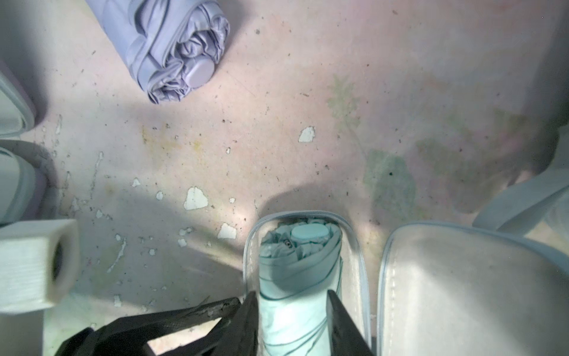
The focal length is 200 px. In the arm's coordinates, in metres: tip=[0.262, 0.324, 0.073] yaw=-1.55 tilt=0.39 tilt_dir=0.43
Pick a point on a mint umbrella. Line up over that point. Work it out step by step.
Mint umbrella: pixel (296, 261)
Going straight down, the gripper lands at: (293, 279)
Error right in the picture ≈ 0.002 m
Error up in the picture ≈ 0.008 m
Picture right, in the arm's axes = (cos(yaw), sin(yaw)) = (cos(-1.55), sin(-1.55)) = (0.021, -1.000)
Picture up, in the arm's axes = (-sin(yaw), cos(yaw)) = (1.000, 0.021)
Move = error right · picture right + error up · picture up = 0.002 · (0.021, -1.000) + 0.008 · (1.000, 0.021) = (0.008, -0.002) m
Goal = tip + move = (0.262, 0.324) + (0.008, -0.002) = (0.270, 0.322) m
Distance to move = √(0.008² + (-0.002)²) = 0.008 m
Already lined up (within 0.02 m)? 0.008 < 0.02, so yes
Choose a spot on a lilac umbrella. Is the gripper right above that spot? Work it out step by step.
Lilac umbrella: pixel (166, 45)
Going straight down, the gripper lands at: (293, 279)
Error right in the picture ≈ -0.073 m
Error up in the picture ≈ 0.121 m
Picture right, in the arm's axes = (cos(yaw), sin(yaw)) = (cos(-1.55), sin(-1.55)) = (0.021, -1.000)
Picture up, in the arm's axes = (-sin(yaw), cos(yaw)) = (1.000, 0.021)
Move = error right · picture right + error up · picture up = -0.073 · (0.021, -1.000) + 0.121 · (1.000, 0.021) = (0.119, 0.076) m
Goal = tip + move = (0.262, 0.324) + (0.119, 0.076) = (0.381, 0.400) m
Distance to move = √(0.119² + 0.076²) = 0.141 m
Lined up (within 0.02 m)? 0.141 ≥ 0.02, so no
